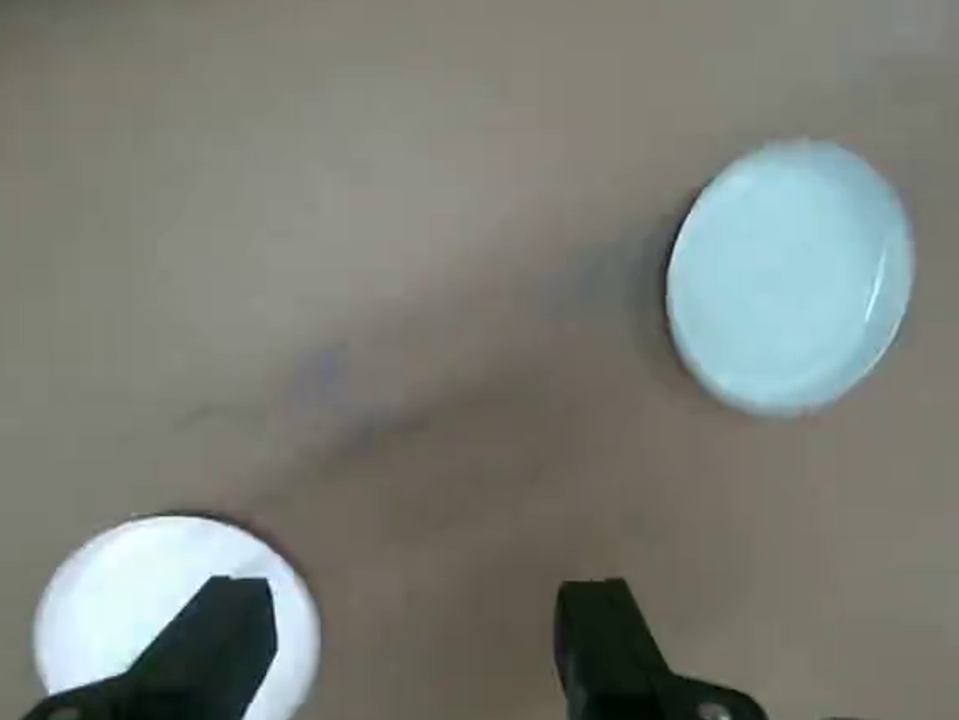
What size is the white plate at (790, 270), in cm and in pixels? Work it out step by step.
Actual size: about 19.5 cm
Edges: (727, 403), (851, 154)
Size in pixels = sqrt((851 - 727)^2 + (403 - 154)^2) = 278 px
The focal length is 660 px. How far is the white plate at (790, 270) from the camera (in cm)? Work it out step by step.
Depth = focal length * actual size / size in pixels = 660 * 19.5 / 278 = 46.3 cm
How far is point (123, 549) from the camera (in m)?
0.443
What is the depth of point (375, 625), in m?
0.479
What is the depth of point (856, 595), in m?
0.523
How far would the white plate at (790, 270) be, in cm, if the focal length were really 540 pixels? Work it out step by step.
Depth = focal length * actual size / size in pixels = 540 * 19.5 / 278 = 37.9 cm
